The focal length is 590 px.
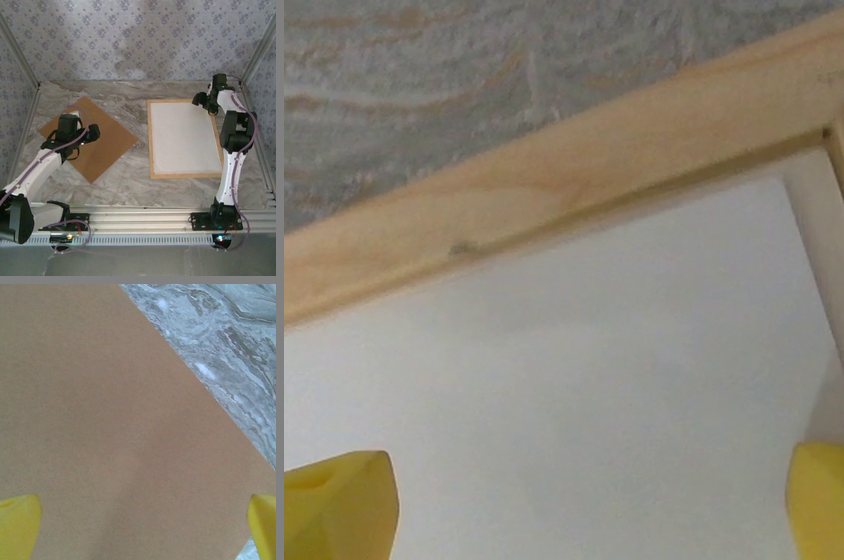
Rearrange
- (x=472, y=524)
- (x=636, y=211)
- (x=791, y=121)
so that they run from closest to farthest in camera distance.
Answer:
1. (x=791, y=121)
2. (x=636, y=211)
3. (x=472, y=524)

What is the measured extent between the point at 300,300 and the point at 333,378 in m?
0.021

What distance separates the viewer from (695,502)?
11.3 cm

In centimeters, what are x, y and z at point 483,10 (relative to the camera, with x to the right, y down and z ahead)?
(-1.6, -5.5, 11.9)

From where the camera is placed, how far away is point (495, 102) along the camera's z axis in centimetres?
12.0

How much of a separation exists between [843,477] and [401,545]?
10.3 cm

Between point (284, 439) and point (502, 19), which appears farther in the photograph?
point (284, 439)

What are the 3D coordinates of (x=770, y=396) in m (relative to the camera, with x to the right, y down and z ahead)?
(0.037, 0.021, 0.106)

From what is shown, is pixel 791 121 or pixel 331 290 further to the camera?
pixel 331 290

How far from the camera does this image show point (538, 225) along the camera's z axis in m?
0.108

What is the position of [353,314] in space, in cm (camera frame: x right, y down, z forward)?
(-4.8, 0.8, 13.6)

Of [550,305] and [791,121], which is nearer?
[791,121]

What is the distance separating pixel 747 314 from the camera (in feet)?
0.347

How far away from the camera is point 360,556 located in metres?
0.085

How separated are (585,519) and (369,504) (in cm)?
5.0

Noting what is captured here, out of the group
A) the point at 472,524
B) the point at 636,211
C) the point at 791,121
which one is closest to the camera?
the point at 791,121

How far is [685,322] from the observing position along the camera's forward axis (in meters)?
0.110

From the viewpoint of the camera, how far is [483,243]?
0.367 feet

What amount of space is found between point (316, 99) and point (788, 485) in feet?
0.415

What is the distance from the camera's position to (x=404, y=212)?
0.383ft

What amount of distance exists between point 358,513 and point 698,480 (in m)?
0.061

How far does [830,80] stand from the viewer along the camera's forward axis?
8.7cm

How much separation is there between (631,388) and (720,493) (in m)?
0.025
